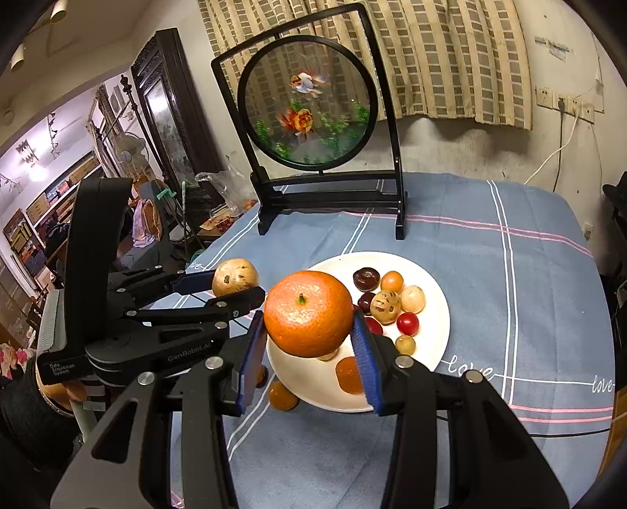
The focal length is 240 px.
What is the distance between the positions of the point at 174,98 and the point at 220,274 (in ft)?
5.140

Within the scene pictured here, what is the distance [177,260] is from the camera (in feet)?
6.291

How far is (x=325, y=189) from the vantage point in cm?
68.3

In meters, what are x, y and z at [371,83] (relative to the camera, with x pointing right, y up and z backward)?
(0.106, 0.299, -0.330)

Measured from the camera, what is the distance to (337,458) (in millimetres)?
203

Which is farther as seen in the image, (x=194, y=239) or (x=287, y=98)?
(x=194, y=239)

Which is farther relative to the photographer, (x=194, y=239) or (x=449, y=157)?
(x=194, y=239)

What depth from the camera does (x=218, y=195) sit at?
150.2 centimetres

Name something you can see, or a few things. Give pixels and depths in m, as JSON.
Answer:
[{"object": "plate", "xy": [438, 313], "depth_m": 0.283}]

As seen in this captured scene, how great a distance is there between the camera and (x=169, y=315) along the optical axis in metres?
0.123

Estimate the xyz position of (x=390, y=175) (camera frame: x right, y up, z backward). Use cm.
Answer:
(15.9, 15.9, -44.1)

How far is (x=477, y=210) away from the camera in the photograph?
16.29 inches

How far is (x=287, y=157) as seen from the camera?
51.1cm

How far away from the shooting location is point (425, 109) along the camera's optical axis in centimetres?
75.7

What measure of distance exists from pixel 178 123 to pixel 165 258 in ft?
3.718

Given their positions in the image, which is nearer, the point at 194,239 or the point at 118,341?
the point at 118,341

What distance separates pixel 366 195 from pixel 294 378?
390mm

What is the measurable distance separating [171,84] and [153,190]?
92.2cm
